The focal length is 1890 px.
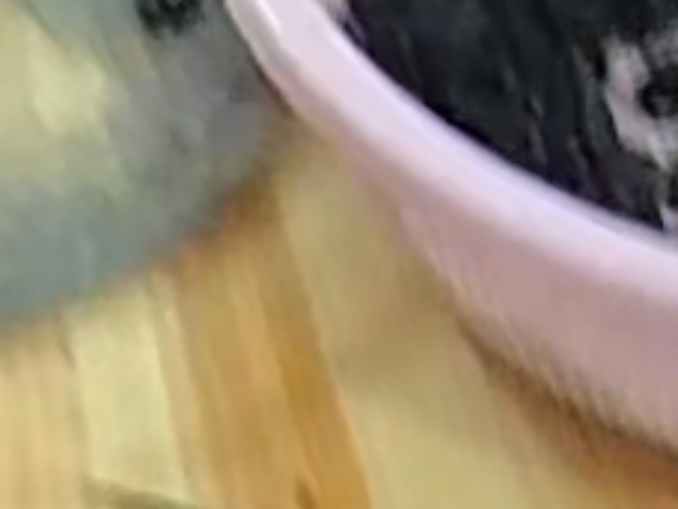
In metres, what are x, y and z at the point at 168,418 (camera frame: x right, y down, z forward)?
(-0.037, 0.036, 0.419)

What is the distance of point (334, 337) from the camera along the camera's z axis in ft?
1.41

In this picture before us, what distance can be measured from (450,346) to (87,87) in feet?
0.39

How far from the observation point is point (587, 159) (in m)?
0.44

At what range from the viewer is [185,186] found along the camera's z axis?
1.500 ft

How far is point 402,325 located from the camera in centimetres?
43.3

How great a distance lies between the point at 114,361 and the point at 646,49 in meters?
0.16

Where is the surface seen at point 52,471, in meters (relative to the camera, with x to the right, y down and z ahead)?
(-0.060, 0.046, 0.411)

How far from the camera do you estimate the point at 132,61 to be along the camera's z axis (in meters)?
0.48

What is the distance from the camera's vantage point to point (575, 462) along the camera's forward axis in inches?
16.08

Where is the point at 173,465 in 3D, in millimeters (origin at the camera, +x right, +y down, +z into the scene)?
(-35, 45, 410)

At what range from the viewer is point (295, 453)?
41.0 centimetres

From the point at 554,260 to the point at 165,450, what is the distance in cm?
12.3

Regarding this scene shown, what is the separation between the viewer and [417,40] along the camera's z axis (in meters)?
0.45

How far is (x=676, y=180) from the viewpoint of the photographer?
1.498ft
